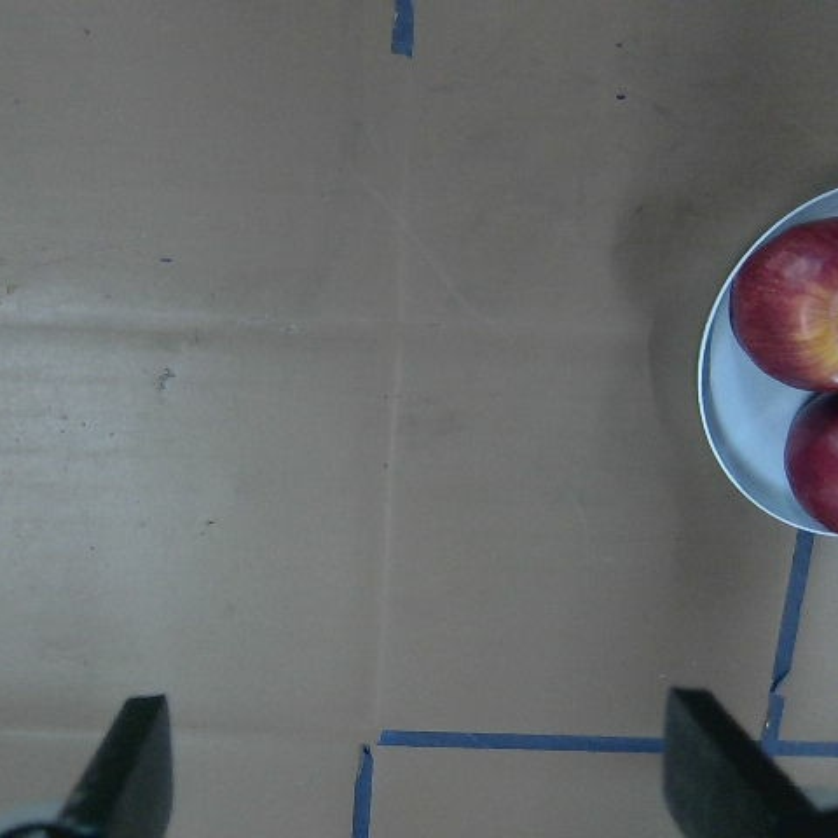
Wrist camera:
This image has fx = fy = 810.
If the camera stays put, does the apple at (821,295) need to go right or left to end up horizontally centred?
left
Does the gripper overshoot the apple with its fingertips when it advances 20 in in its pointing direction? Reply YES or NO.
YES
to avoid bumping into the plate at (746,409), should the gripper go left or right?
left
